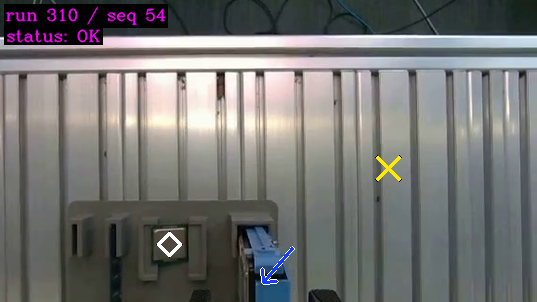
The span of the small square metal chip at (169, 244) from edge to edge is 3.3 cm.
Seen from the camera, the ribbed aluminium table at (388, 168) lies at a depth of 38.1 cm.
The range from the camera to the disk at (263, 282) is 21.5 cm.
